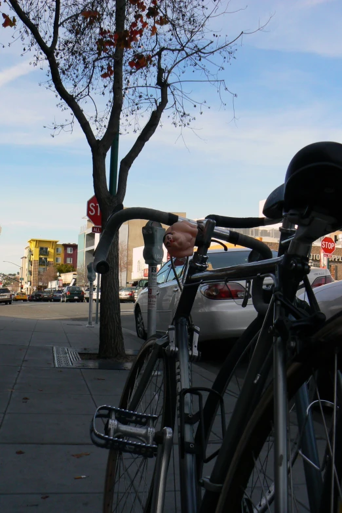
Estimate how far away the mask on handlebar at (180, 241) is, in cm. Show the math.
Edge pixels: (181, 221), (181, 258)
Physical size ≈ 11.7 cm
Apparent size = 258 - 221 = 37 px
Focal length ≈ 570 px
Depth = focal length * physical size / apparent size = 570 * 11.7 / 37 = 180.2 cm
